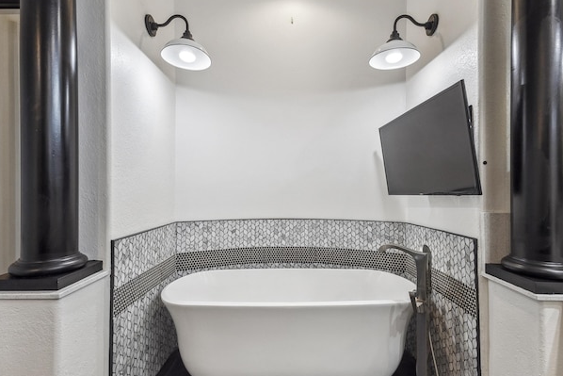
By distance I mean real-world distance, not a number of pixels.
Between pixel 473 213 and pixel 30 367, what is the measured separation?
2.07 metres

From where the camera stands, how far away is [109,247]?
4.47 ft

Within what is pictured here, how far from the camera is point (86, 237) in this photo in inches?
53.5

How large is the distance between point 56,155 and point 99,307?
750mm

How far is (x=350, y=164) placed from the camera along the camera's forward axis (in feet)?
7.34

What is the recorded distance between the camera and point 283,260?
7.26ft

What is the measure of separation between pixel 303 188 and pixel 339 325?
1.15 metres

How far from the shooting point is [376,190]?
2202 mm

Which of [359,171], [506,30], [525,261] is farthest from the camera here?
[359,171]

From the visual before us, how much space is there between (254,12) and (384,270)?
2.44 meters

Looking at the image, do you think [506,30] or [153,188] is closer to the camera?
[506,30]

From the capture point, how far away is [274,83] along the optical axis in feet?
7.50

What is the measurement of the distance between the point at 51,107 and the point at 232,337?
137 cm

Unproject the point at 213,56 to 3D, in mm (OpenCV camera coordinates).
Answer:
(-587, -1135, 2286)

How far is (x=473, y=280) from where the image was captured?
4.21ft

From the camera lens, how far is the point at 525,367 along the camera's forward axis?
1.02 m

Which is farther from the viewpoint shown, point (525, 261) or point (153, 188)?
point (153, 188)

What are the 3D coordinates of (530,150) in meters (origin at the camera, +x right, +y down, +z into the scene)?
(1.01, -0.15, 1.06)

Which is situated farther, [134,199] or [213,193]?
[213,193]

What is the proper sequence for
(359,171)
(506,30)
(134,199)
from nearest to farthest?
(506,30)
(134,199)
(359,171)

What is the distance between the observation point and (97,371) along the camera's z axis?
127 cm

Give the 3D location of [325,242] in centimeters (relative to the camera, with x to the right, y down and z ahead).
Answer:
(37, 46, 221)

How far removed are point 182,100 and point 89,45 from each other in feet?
2.88
